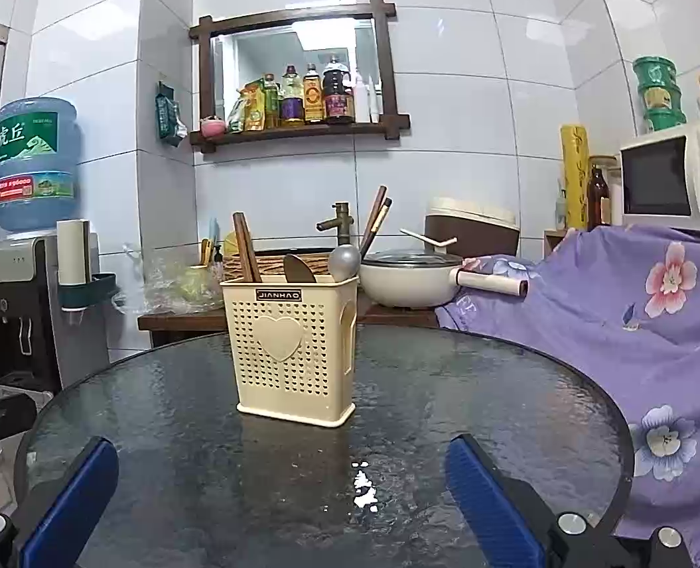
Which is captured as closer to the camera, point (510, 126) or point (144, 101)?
point (144, 101)

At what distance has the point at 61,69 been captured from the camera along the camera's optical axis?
0.972 m

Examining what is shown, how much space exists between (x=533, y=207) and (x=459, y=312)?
0.668 meters

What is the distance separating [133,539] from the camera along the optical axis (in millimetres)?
221

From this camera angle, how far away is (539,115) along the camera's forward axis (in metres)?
1.323

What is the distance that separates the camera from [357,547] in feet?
0.785

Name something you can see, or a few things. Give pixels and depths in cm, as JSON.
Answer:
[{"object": "metal spoon", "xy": [343, 260], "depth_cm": 43.2}, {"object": "wooden spoon", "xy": [299, 269], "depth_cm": 44.6}]

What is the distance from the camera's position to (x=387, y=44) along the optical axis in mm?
1286

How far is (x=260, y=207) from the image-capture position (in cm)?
141.8

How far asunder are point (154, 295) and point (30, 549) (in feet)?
3.591

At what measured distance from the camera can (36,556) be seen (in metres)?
0.050

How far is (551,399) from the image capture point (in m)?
0.468

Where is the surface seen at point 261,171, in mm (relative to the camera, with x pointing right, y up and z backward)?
(-306, 407, -1400)

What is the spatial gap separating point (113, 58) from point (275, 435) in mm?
1211

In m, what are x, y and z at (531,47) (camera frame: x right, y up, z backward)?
(0.742, 0.917, -1.282)

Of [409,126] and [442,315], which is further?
[409,126]

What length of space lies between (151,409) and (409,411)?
321 millimetres

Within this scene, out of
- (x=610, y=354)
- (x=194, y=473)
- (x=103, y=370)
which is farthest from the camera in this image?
(x=610, y=354)
